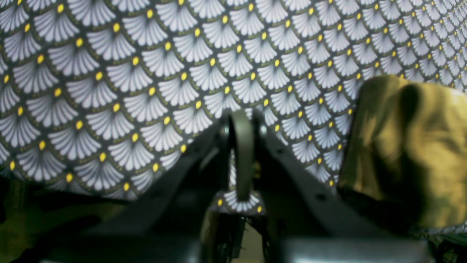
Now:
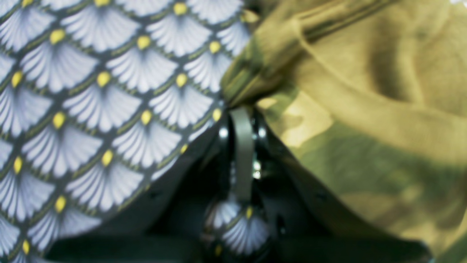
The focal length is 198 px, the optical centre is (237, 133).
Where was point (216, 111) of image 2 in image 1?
[359, 74]
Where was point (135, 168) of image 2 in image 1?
[317, 87]
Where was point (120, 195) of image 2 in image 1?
[307, 97]
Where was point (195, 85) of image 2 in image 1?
[353, 57]
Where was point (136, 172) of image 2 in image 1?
[316, 89]
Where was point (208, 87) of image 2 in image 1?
[358, 60]
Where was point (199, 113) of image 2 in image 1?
[351, 71]
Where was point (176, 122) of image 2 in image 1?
[340, 72]
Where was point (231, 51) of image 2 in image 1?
[373, 47]
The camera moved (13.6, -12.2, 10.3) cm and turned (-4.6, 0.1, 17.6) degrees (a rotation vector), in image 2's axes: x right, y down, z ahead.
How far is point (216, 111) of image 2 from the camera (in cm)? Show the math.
Same point in image 1: (359, 74)
Lens distortion: small
With the camera's turn undone = (359, 74) rotated by (4.6, -0.1, -17.6) degrees = (336, 21)
Parallax in x = 336 - 216 = 120 px
Pixels from centre = 336 - 237 = 99 px
Depth = (focal length · move right - pixels from centre · move ahead) / parallax = (198 · 13.6 - 99 · 10.3) / 120 = (2692.8 - 1019.7) / 120 = 1673.1 / 120 = 13.9 cm
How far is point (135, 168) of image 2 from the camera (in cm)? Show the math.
Same point in image 1: (317, 87)
Lens distortion: small
With the camera's turn undone = (317, 87) rotated by (4.6, -0.1, -17.6) degrees = (298, 47)
Parallax in x = 298 - 135 = 163 px
Pixels from centre = 298 - 237 = 61 px
Depth = (focal length · move right - pixels from centre · move ahead) / parallax = (198 · 13.6 - 61 · 10.3) / 163 = (2692.8 - 628.3) / 163 = 2064.5 / 163 = 12.7 cm
